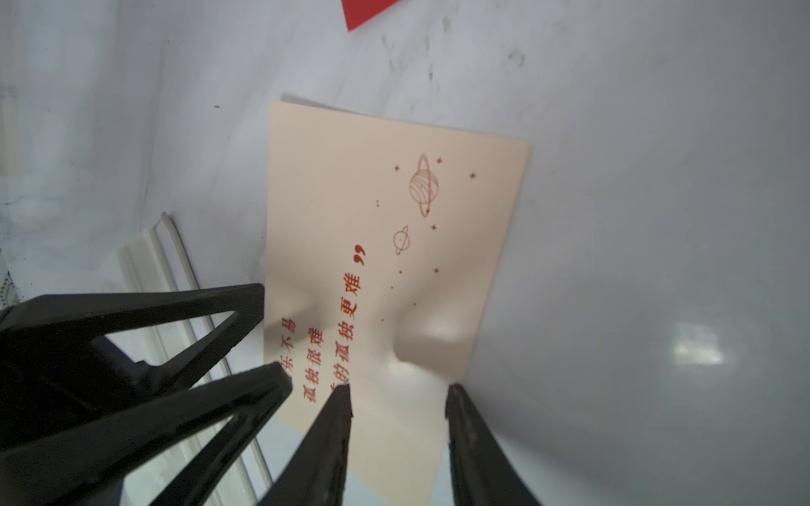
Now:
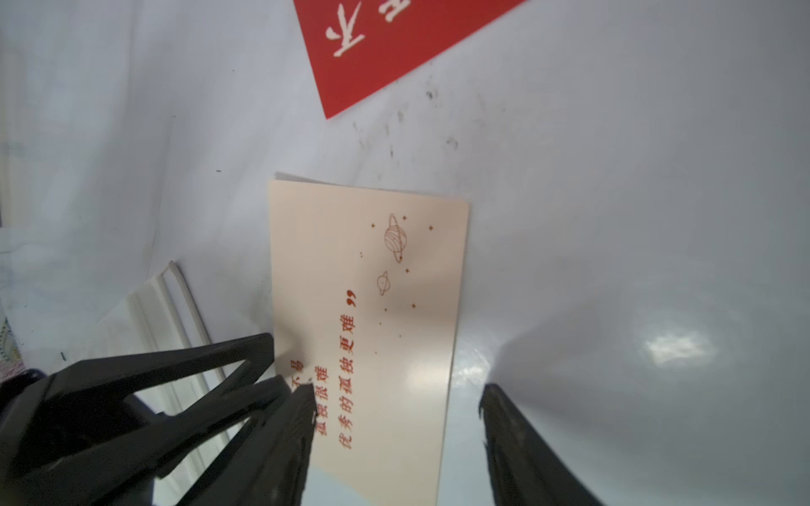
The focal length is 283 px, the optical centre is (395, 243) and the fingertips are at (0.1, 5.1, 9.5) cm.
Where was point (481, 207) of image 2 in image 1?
[544, 148]
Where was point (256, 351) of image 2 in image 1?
[245, 302]
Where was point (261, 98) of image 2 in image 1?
[269, 8]
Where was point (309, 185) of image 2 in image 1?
[322, 111]
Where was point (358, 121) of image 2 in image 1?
[389, 34]
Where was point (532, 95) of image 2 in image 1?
out of view
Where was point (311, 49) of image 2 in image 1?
out of view
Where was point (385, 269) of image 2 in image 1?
[406, 224]
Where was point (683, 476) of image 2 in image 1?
out of view
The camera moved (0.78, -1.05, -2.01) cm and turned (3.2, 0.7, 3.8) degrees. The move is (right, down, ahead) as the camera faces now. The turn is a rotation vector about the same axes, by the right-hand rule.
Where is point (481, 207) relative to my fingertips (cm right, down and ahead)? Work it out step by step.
Match in image 1: (544, 148)
Lens distortion: small
With the camera's turn undone = (544, 148) rotated by (-3.2, -0.7, -3.8) degrees = (531, 157)
Disparity in x = 531 - 481 = 50 px
Pixels from centre = 531 - 395 = 136 px
Depth = (focal length * move right - pixels from centre * move ahead) / disparity = (283 * 0.78 - 136 * (-2.01)) / 50 = (220.74 - (-273.36)) / 50 = 494.1 / 50 = 9.9 cm
Right of the camera = (x - centre x) * depth / focal length = (481 - 395) * 9.9 / 283 = 3.0 cm
Down from the camera = (y - centre y) * depth / focal length = (207 - 243) * 9.9 / 283 = -1.3 cm
From the fingertips = (right, down, depth) - fingertips = (3.0, -1.3, 9.9) - (0.1, 5.1, 9.5) = (2.9, -6.4, 0.4) cm
Would the fingertips close on that exact spot? no
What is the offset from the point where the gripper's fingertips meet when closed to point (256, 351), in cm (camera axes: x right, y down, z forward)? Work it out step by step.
Match in image 1: (245, 302)
Lens distortion: small, but non-square pixels can throw off triangulation
Depth ~ 14.2 cm
Right of the camera ~ -7.0 cm
Down from the camera ~ 5.0 cm
From the fingertips = (right, down, depth) - fingertips = (-7.0, 5.0, 14.2) - (0.1, 5.1, 9.5) = (-7.1, -0.1, 4.7) cm
Would the fingertips close on that exact spot? no
